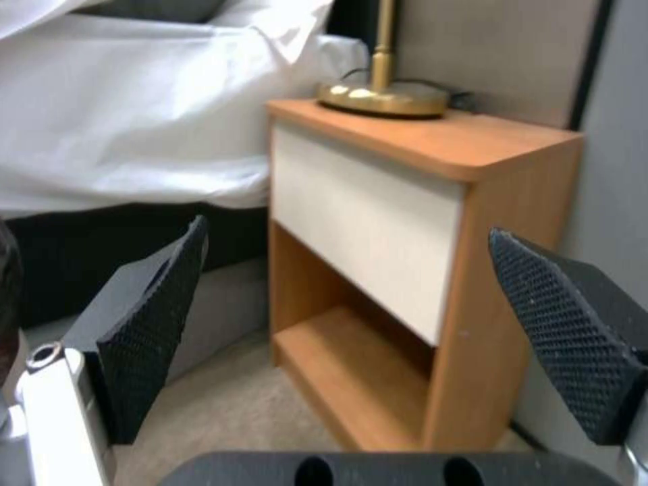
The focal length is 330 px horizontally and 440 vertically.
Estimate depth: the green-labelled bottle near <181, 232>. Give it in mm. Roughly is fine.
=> green-labelled bottle not visible
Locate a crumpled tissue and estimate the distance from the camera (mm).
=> no crumpled tissue visible
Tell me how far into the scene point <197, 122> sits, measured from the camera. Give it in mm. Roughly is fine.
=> roughly 526mm
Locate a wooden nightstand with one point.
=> <378, 203>
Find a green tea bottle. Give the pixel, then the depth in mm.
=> no green tea bottle visible
